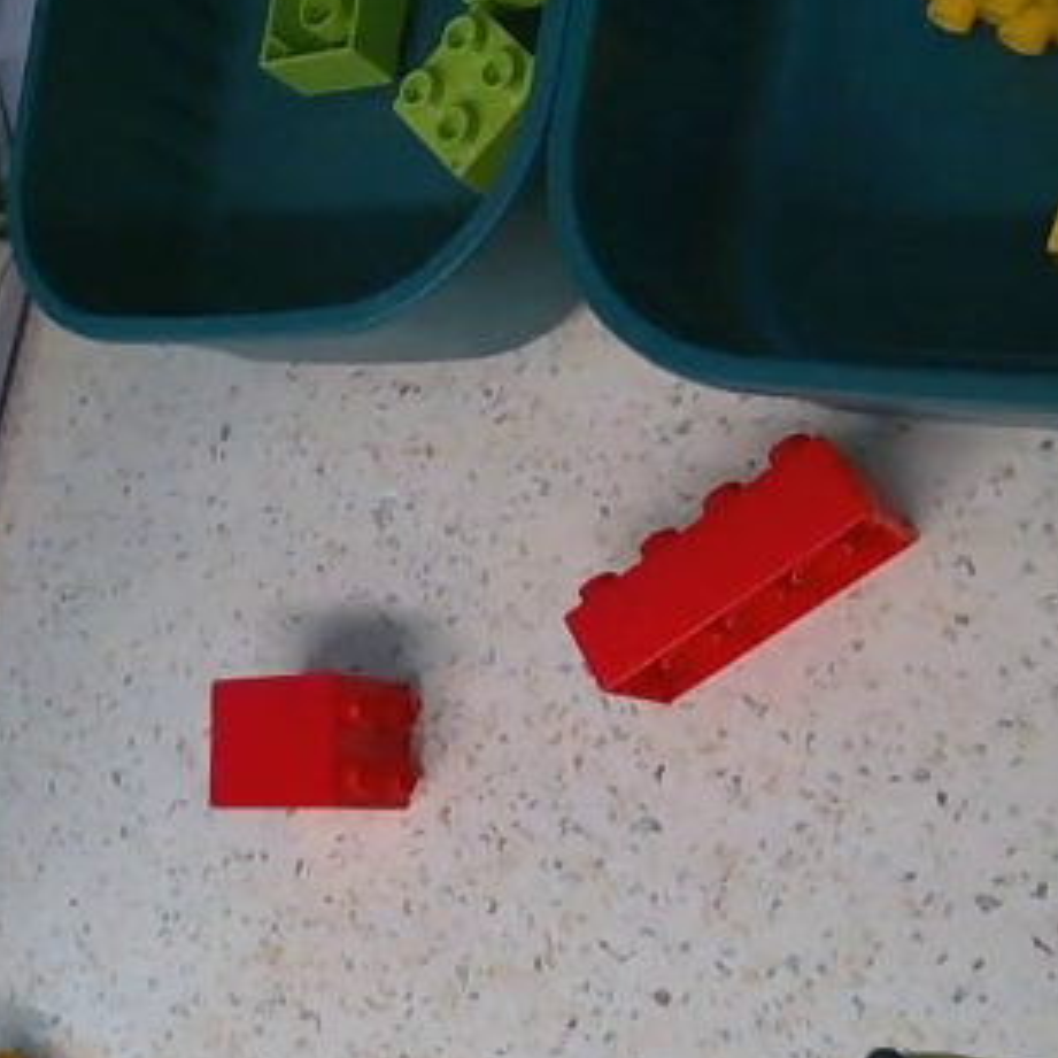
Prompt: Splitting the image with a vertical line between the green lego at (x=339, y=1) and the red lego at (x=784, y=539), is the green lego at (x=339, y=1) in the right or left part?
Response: left

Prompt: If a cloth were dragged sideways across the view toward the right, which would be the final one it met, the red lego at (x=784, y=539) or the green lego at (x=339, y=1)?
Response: the red lego

